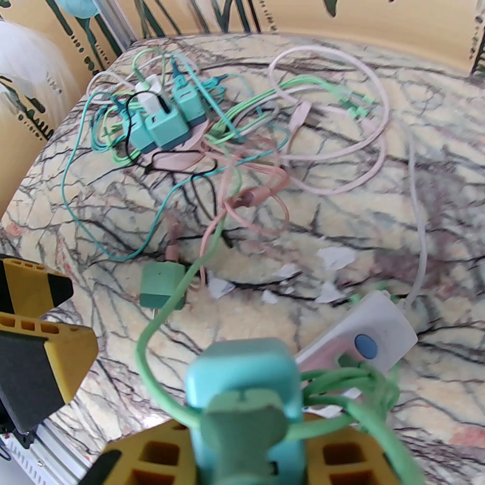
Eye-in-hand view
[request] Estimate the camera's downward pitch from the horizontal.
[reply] 62 degrees
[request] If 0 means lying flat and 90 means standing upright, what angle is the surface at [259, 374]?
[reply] 25 degrees
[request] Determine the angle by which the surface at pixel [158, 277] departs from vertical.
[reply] 86 degrees
